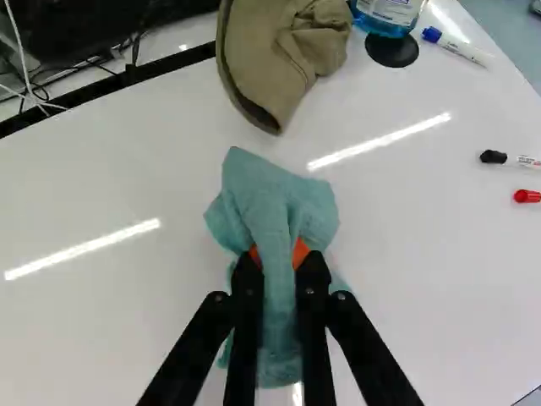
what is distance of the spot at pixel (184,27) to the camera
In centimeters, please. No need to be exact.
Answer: 34 cm
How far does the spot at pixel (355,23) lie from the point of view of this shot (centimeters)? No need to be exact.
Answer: 34 cm
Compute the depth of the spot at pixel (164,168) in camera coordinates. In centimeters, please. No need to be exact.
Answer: 28 cm
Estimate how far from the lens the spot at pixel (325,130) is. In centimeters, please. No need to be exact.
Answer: 30 cm
